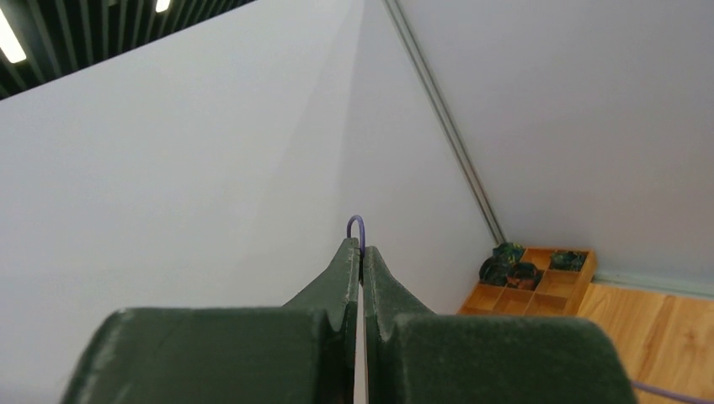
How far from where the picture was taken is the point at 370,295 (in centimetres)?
9.1

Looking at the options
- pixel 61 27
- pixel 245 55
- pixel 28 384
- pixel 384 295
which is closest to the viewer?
pixel 384 295

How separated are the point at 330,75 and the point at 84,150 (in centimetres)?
48.8

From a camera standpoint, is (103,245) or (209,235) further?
(209,235)

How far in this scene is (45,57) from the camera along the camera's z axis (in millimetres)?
2595

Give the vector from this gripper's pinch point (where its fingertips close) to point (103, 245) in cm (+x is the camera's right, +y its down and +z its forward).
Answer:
(-41.1, 4.4, 41.9)

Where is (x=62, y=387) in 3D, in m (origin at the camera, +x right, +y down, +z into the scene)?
(-0.449, 0.271, 0.536)

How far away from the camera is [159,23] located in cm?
300.4

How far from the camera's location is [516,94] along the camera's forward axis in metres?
0.845

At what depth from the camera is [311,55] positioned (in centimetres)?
79.1

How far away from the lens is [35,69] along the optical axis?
2.639 metres

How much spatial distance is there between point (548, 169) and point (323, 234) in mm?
578

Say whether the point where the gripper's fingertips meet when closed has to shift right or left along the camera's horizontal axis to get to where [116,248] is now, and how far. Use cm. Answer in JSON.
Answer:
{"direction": "left", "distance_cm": 39.6}

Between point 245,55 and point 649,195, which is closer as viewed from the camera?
point 245,55

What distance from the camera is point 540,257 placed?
1.014 m

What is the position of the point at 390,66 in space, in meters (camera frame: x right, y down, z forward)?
(0.068, -0.352, 0.915)

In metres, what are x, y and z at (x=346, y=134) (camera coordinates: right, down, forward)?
(-0.039, -0.165, 0.839)

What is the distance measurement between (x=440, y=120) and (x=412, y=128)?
111 mm

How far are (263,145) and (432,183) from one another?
47.3 cm

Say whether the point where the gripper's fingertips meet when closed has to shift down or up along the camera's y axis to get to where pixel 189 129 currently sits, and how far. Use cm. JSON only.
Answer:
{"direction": "up", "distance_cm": 15.5}

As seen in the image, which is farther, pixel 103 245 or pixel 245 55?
pixel 245 55

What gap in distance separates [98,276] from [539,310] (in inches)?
36.03

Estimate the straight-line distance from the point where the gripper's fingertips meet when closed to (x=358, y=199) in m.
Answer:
0.706

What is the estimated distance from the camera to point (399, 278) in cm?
92.1

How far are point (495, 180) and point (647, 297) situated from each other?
0.443m

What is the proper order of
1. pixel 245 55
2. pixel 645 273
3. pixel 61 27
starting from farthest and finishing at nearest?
1. pixel 61 27
2. pixel 645 273
3. pixel 245 55

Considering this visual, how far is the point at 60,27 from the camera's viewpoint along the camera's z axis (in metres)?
2.423
